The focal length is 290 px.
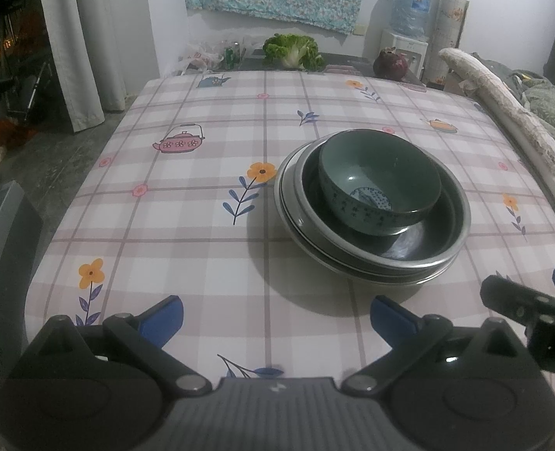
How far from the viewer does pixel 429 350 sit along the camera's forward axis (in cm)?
7.0

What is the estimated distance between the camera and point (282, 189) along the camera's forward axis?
255 mm

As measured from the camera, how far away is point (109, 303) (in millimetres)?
223

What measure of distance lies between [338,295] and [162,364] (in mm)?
193

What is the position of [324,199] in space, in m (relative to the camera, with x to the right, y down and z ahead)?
(0.041, -0.023, 0.252)

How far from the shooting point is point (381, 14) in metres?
1.576

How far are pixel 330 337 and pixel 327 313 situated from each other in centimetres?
2.1

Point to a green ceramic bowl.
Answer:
(379,182)

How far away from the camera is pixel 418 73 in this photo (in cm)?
172.6

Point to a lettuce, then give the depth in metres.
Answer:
[293,50], 0.654 metres

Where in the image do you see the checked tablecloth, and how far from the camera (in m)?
(197, 207), 0.302 m

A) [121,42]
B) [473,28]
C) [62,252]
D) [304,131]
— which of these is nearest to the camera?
[62,252]

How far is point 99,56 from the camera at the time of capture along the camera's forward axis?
1.130 metres

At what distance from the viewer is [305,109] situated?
446 mm

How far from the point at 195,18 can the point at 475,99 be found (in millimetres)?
1973

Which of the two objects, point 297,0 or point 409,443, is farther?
point 297,0

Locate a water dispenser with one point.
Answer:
(410, 17)

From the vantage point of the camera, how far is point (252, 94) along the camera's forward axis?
483mm

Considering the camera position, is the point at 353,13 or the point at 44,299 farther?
the point at 353,13

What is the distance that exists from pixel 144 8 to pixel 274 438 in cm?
183.0

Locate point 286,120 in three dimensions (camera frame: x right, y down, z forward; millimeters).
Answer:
(14, -159, 420)
